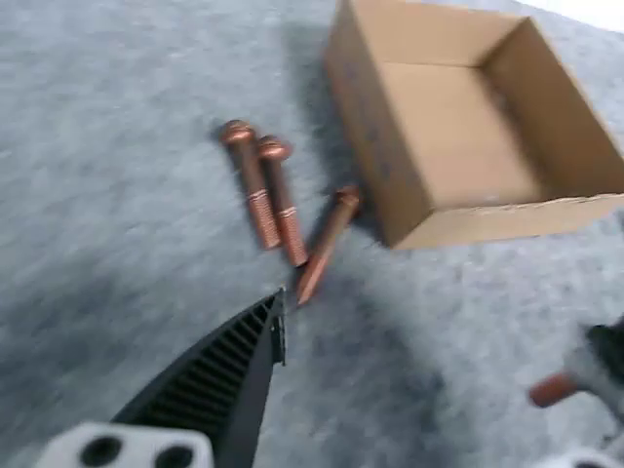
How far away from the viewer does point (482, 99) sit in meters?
0.334

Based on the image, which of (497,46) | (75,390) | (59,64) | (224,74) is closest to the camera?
(75,390)

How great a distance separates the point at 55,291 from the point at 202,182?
0.086 meters

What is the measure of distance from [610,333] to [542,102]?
0.755 feet

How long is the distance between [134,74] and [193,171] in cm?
7.4

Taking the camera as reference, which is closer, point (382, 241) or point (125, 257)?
point (125, 257)

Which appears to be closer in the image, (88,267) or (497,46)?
(88,267)

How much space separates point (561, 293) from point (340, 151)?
159 millimetres

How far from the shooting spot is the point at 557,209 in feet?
0.803

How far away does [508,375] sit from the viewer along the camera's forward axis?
23.0cm

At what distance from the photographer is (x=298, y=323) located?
21.1 cm

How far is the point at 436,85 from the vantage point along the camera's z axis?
1.074 feet

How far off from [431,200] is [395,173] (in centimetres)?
3.3

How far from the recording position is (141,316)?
19.3 cm

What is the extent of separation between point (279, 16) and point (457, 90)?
14.2 centimetres

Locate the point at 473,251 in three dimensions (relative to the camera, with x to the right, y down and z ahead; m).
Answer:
(0.097, 0.010, 0.264)

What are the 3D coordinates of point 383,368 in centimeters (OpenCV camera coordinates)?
(3.5, 6.5, 21.3)

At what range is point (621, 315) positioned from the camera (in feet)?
0.891

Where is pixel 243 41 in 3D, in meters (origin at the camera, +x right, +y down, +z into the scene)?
(-0.046, -0.129, 0.295)

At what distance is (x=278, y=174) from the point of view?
238 mm

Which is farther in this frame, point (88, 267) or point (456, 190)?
point (456, 190)

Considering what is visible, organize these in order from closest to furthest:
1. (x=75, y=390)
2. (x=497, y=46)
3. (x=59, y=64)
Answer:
(x=75, y=390)
(x=59, y=64)
(x=497, y=46)

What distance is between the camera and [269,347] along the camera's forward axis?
0.384 ft
